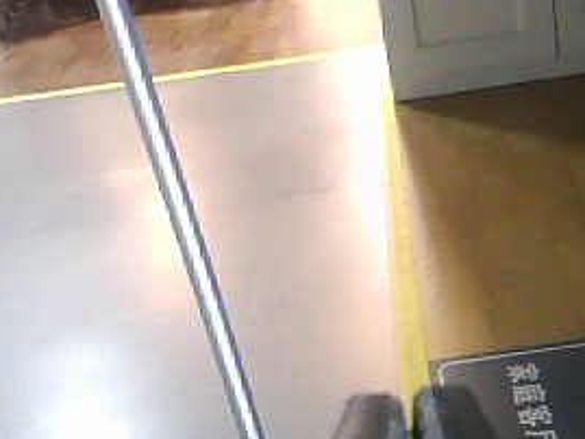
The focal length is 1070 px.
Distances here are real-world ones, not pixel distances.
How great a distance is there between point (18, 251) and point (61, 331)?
0.461 metres

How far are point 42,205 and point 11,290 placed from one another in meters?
0.447

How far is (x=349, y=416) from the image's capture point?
0.359ft

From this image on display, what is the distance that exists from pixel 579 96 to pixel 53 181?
141.4cm

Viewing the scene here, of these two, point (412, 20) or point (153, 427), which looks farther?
point (412, 20)

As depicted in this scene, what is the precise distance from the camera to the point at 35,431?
6.152 ft

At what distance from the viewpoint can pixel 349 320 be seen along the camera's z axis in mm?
1992

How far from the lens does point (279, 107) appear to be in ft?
10.267

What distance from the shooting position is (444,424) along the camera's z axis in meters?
0.111

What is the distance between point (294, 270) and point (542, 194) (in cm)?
56.5

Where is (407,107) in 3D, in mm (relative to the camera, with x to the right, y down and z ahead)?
(319, -311, 2955)

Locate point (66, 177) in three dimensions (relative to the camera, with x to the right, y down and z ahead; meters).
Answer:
(-0.600, -0.114, 2.949)

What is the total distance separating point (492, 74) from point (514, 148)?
513mm

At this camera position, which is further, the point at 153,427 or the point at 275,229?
the point at 275,229

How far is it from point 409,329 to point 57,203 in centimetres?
120.4

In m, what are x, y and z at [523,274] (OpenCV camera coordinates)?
(0.435, 0.106, 1.997)

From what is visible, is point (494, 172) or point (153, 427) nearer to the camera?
point (153, 427)

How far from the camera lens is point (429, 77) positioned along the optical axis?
2993mm

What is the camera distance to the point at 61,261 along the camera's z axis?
8.120 ft

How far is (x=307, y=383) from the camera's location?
1.826 meters

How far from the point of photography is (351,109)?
2984mm
